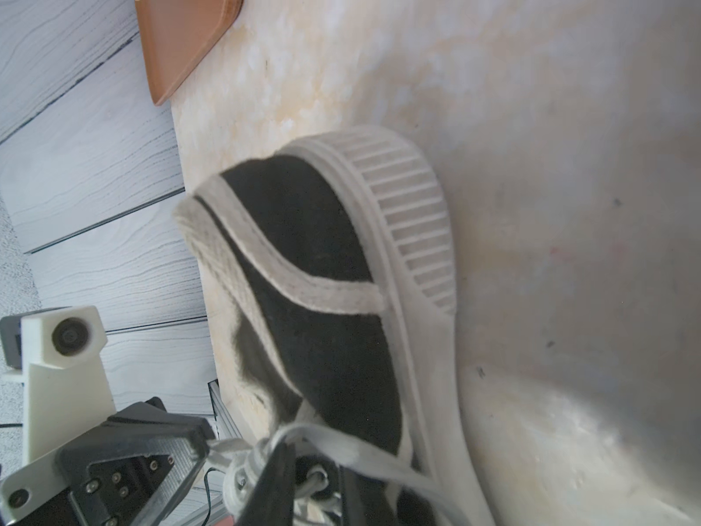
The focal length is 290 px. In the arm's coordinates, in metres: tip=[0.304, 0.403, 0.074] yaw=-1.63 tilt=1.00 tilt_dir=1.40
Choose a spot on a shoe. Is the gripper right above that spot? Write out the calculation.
Shoe: at (316, 231)
Where the gripper would land: (434, 380)
Error right in the image ≈ -0.008 m
Error up in the image ≈ 0.064 m
Image right, in the arm's axes = (cos(yaw), sin(yaw)) = (cos(-1.63), sin(-1.63)) = (-0.059, -0.998)
Image up, in the arm's axes = (-sin(yaw), cos(yaw)) = (0.998, -0.059)
Move = error right × image right + error up × image up = -0.008 × (-0.059, -0.998) + 0.064 × (0.998, -0.059) = (0.064, 0.004) m
Goal = tip + move = (0.304, 0.403) + (0.064, 0.004) = (0.368, 0.407) m
Length of the move = √(0.064² + 0.004²) = 0.064 m
Lined up (within 0.02 m)? 0.064 ≥ 0.02, so no
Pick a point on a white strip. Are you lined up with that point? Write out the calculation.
White strip: at (322, 293)
Where the gripper would land: (434, 380)
Error right in the image ≈ -0.002 m
Error up in the image ≈ 0.050 m
Image right, in the arm's axes = (cos(yaw), sin(yaw)) = (cos(-1.63), sin(-1.63)) = (-0.059, -0.998)
Image up, in the arm's axes = (-sin(yaw), cos(yaw)) = (0.998, -0.059)
Move = error right × image right + error up × image up = -0.002 × (-0.059, -0.998) + 0.050 × (0.998, -0.059) = (0.050, -0.001) m
Goal = tip + move = (0.304, 0.403) + (0.050, -0.001) = (0.354, 0.402) m
Length of the move = √(0.050² + (-0.001)²) = 0.050 m
Lined up (within 0.02 m)? 0.050 ≥ 0.02, so no
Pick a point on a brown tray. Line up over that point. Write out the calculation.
Brown tray: at (182, 26)
Where the gripper would land: (434, 380)
Error right in the image ≈ -0.290 m
Error up in the image ≈ 0.187 m
Image right, in the arm's axes = (cos(yaw), sin(yaw)) = (cos(-1.63), sin(-1.63)) = (-0.059, -0.998)
Image up, in the arm's axes = (-sin(yaw), cos(yaw)) = (0.998, -0.059)
Move = error right × image right + error up × image up = -0.290 × (-0.059, -0.998) + 0.187 × (0.998, -0.059) = (0.204, 0.278) m
Goal = tip + move = (0.304, 0.403) + (0.204, 0.278) = (0.508, 0.681) m
Length of the move = √(0.204² + 0.278²) = 0.345 m
Already lined up (within 0.02 m)? 0.345 ≥ 0.02, so no
